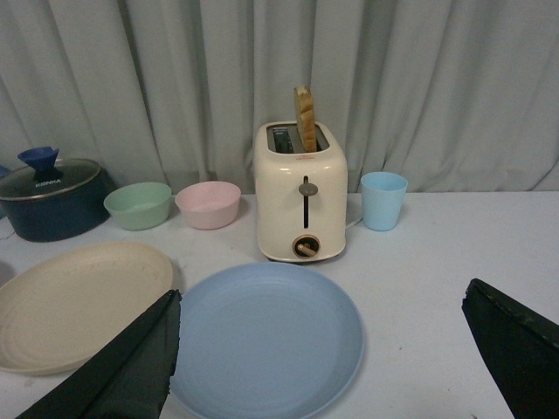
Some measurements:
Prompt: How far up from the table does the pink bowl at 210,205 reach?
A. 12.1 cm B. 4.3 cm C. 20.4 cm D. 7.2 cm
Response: B

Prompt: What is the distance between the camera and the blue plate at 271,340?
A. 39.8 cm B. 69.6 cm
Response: A

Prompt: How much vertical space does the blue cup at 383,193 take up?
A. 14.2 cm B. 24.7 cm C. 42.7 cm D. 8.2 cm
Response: D

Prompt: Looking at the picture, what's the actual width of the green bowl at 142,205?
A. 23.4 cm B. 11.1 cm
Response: B

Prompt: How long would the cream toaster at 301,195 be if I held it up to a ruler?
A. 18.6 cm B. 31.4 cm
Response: A

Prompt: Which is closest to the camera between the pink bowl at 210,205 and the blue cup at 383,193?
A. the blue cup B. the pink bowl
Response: A

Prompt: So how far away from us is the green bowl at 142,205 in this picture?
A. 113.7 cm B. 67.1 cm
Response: B

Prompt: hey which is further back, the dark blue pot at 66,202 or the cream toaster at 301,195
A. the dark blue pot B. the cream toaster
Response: A

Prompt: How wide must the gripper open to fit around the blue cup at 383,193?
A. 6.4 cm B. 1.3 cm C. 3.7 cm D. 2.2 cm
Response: A

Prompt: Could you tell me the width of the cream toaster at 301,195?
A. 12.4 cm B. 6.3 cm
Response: A

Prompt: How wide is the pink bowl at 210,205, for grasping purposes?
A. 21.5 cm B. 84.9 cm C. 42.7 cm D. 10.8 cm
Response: D

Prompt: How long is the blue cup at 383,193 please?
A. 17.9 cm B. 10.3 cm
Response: B

